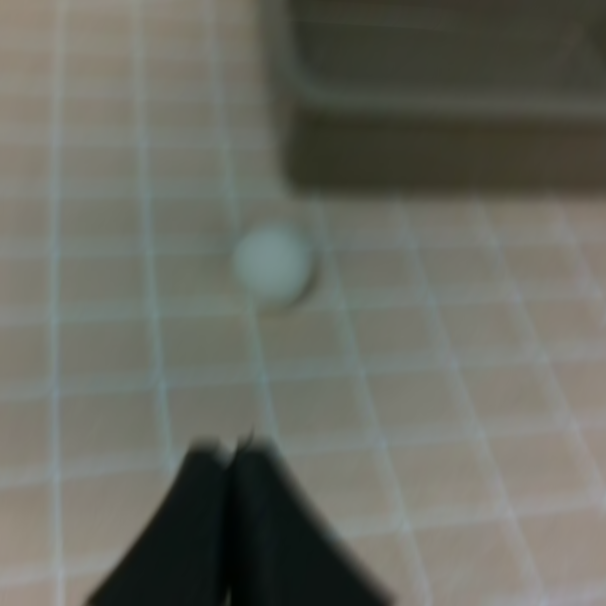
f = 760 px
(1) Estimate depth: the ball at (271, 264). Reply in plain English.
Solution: Depth: 356 mm.
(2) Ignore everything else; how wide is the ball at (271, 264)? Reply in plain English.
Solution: Approximately 41 mm.
